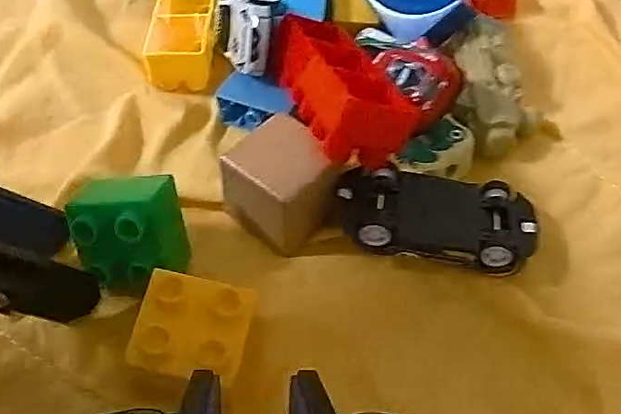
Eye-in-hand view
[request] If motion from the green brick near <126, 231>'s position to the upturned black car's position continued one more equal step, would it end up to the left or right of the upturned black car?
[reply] right
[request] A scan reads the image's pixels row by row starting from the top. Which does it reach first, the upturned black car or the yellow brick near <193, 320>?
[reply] the upturned black car
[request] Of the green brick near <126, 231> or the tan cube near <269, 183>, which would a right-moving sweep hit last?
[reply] the tan cube
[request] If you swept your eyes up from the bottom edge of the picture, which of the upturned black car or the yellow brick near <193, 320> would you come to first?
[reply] the yellow brick
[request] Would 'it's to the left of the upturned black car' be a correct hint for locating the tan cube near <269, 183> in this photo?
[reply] yes
